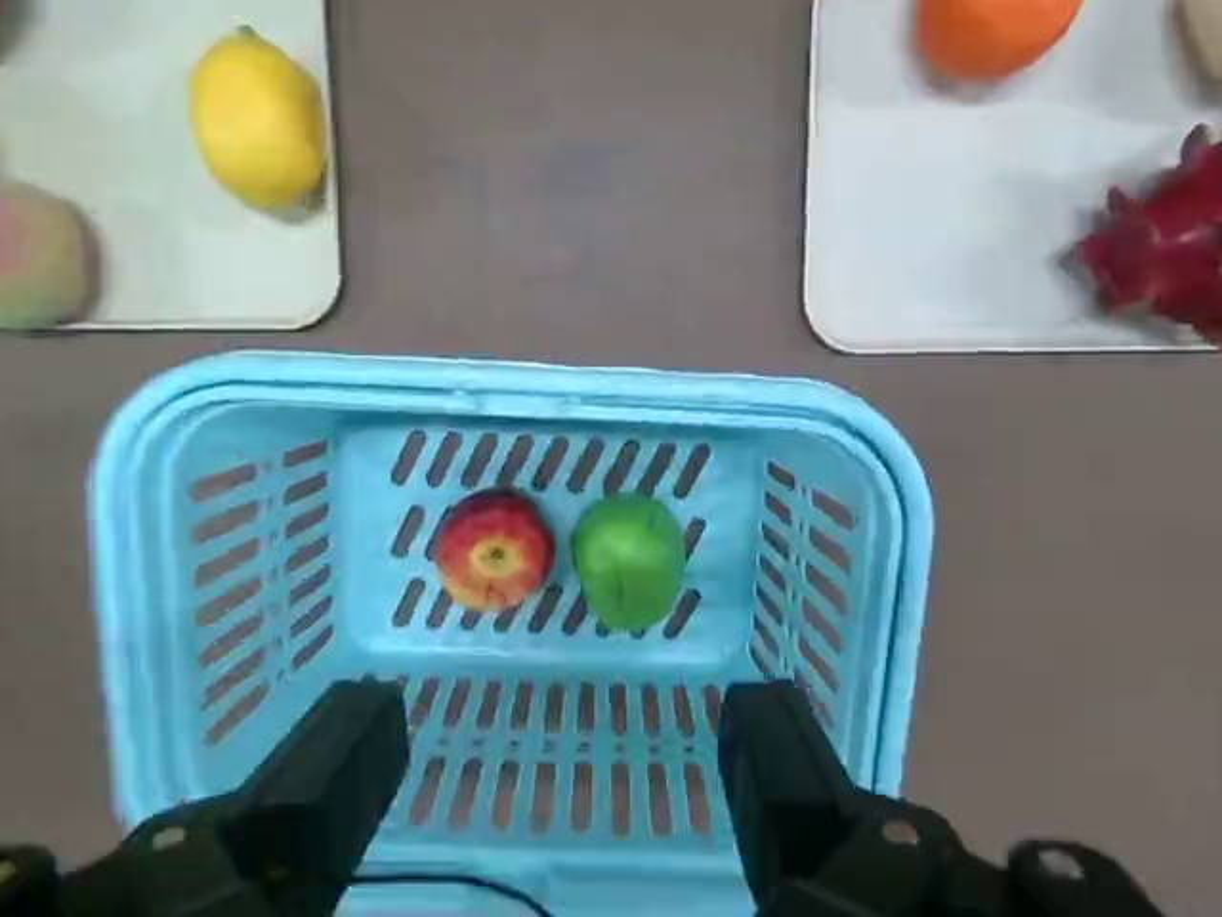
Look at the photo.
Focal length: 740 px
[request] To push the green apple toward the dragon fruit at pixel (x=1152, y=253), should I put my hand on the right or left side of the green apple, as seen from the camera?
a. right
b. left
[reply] b
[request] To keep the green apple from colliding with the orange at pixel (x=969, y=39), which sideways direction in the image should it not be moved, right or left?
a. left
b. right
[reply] b
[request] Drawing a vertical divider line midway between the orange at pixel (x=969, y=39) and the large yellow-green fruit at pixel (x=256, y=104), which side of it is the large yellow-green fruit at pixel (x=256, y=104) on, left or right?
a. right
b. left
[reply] b
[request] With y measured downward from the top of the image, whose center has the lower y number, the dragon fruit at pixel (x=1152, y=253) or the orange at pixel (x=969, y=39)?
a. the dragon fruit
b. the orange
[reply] b
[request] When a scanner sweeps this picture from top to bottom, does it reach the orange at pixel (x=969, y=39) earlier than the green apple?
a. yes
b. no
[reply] a
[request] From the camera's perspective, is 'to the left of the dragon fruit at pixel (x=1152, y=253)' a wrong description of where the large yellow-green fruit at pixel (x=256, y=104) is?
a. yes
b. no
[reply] b
